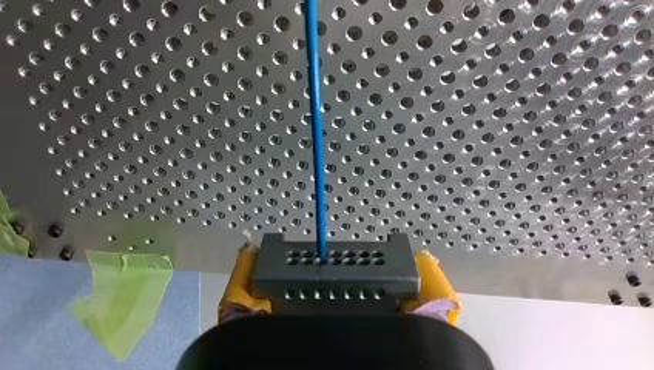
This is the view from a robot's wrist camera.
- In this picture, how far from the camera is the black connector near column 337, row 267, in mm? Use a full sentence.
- The black connector near column 337, row 267 is at a depth of 118 mm.
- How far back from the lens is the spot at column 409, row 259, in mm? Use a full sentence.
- In camera coordinates, the spot at column 409, row 259 has a depth of 121 mm.
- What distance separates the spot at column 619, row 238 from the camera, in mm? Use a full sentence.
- The camera sees the spot at column 619, row 238 at a depth of 384 mm.
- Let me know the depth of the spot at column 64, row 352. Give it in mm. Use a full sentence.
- Along the camera's viewing axis, the spot at column 64, row 352 is 574 mm out.
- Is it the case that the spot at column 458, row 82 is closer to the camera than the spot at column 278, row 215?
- yes
